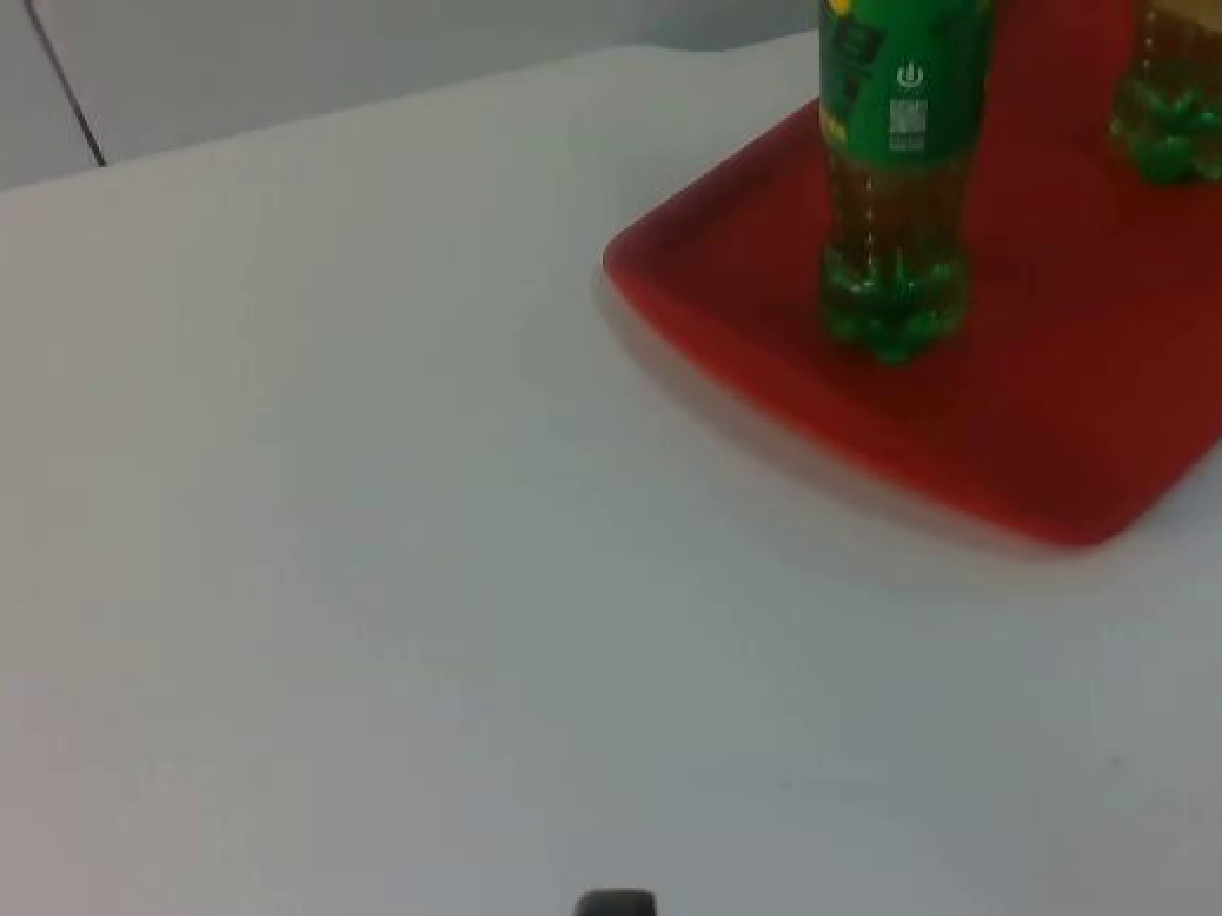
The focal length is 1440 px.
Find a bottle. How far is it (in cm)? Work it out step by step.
Pixel: (905, 64)
Opposite edges: (829, 181), (966, 181)
Size in the image = 966 - 829 = 137 px
Physical size ≈ 4.9 cm
Distance from the camera = focal length · physical size / size in the image = 1440 · 4.9 / 137 = 51.5 cm
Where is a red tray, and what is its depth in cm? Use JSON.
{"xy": [1140, 312], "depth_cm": 58.6}
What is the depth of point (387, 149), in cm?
70.2
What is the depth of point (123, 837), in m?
0.46
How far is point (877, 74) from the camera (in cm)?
47.4
